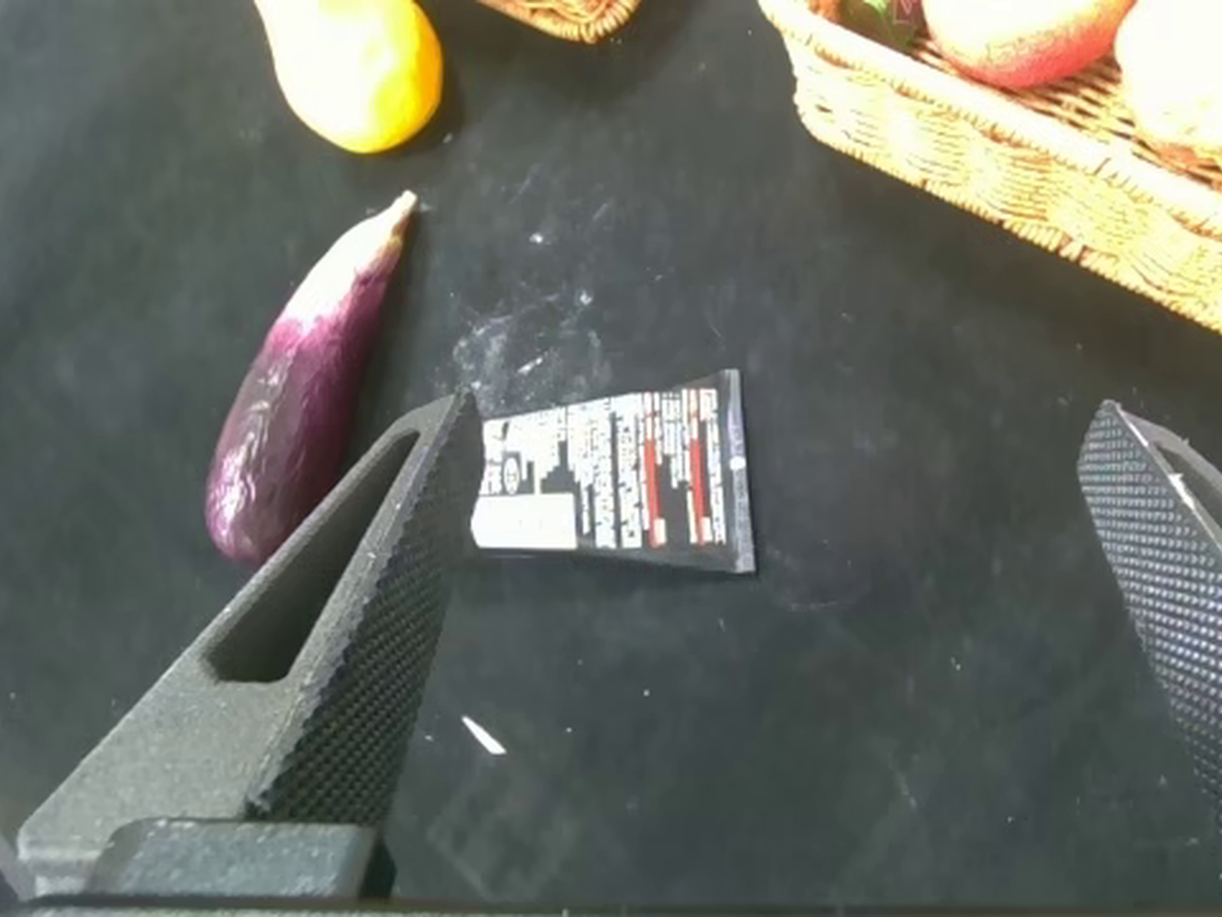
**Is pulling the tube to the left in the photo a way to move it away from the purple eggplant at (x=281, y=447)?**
No

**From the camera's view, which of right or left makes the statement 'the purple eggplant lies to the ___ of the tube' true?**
Left

